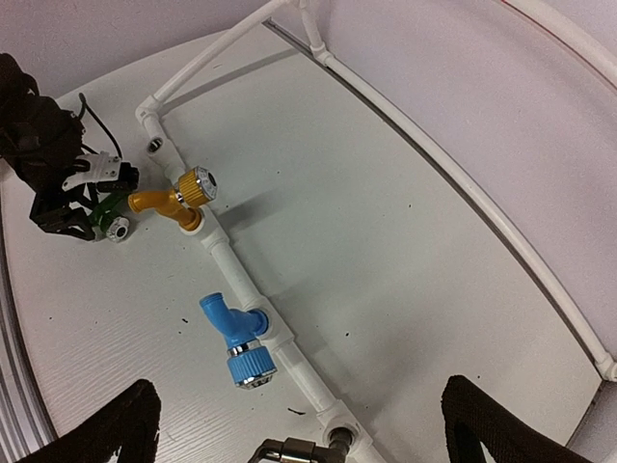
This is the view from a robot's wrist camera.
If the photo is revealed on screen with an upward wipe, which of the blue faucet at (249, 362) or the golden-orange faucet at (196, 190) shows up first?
The blue faucet.
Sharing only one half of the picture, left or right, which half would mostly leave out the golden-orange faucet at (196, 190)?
Right.
